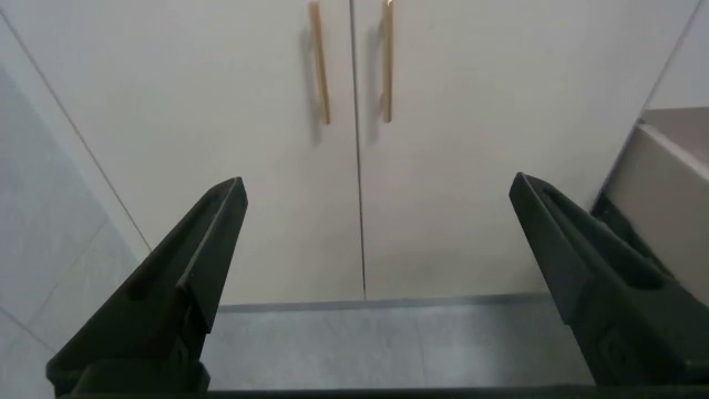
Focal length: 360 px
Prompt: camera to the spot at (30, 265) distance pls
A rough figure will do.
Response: 0.47 m

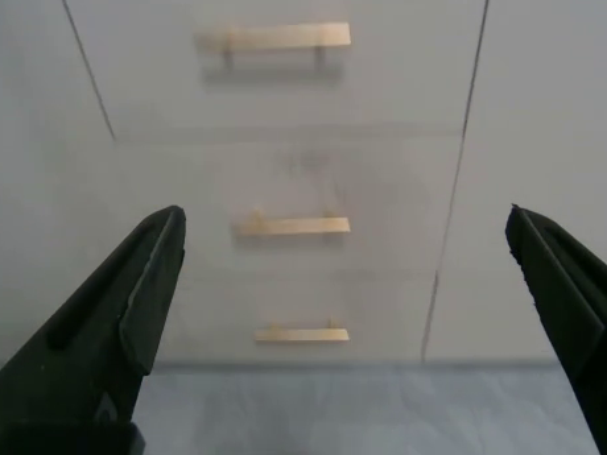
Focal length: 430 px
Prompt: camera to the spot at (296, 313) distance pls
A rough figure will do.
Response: 0.71 m

